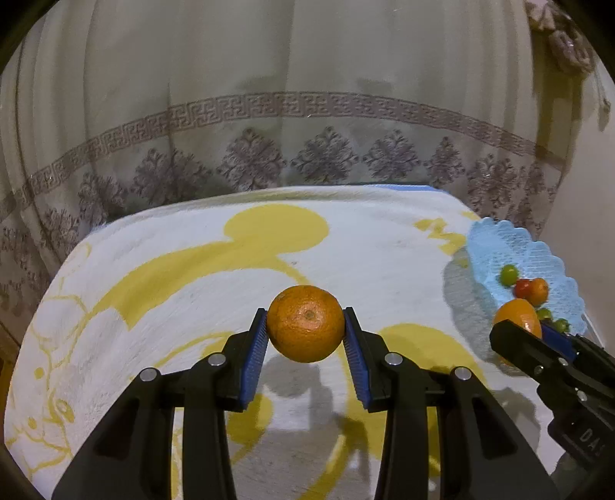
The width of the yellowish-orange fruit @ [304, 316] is 0.037 metres.
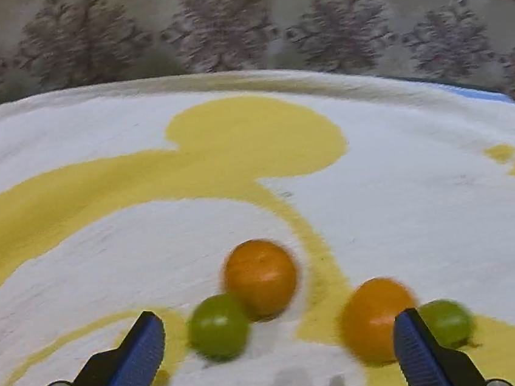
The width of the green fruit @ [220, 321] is 0.028 metres.
